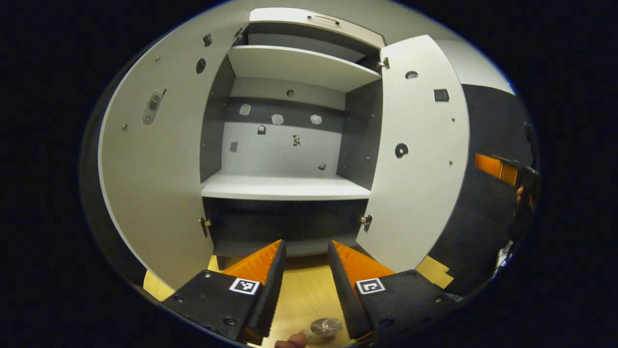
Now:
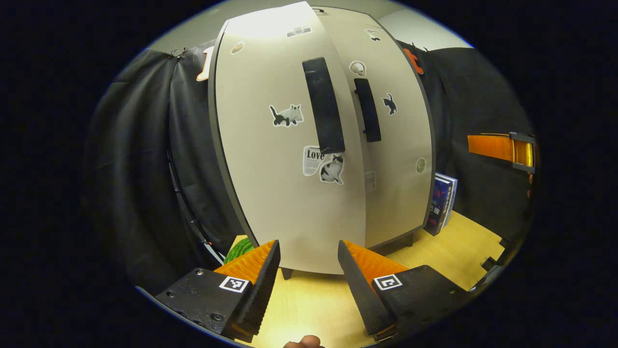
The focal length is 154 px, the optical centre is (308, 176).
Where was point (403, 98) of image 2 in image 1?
moved
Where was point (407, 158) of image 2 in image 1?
moved
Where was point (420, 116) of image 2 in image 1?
moved
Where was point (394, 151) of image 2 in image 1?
moved
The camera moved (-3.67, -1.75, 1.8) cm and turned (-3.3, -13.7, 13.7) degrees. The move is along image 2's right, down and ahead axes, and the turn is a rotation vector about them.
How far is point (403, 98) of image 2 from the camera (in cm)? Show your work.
In image 1: it moved, so can't triangulate
Estimated depth ≈ 20.7 cm
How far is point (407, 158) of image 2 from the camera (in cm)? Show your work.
In image 1: it moved, so can't triangulate
Estimated depth ≈ 24.7 cm
